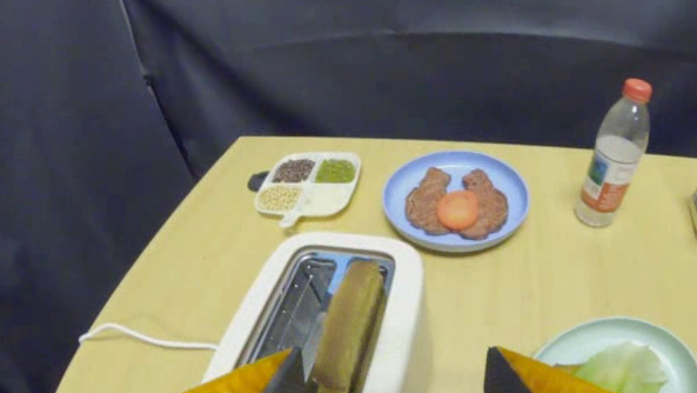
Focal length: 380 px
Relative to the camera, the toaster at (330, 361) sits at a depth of 7 inches.
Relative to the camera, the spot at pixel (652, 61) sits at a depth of 20 inches.
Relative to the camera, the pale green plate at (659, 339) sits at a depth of 10 inches.
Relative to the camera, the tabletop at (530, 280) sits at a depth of 16 inches.
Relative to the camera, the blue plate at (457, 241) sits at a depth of 18 inches.
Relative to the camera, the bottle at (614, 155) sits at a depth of 14 inches.
